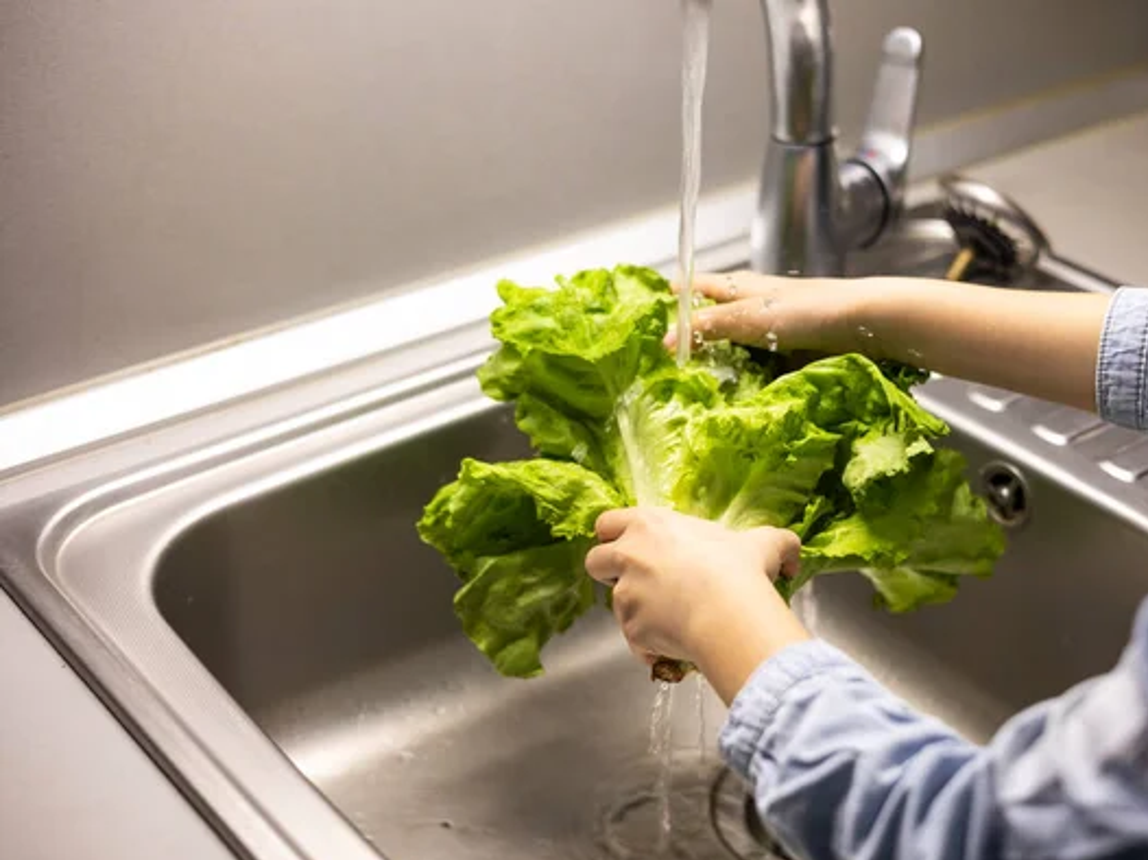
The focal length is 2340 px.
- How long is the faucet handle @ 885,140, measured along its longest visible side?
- 0.12 metres
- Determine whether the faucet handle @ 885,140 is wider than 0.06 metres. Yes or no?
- no
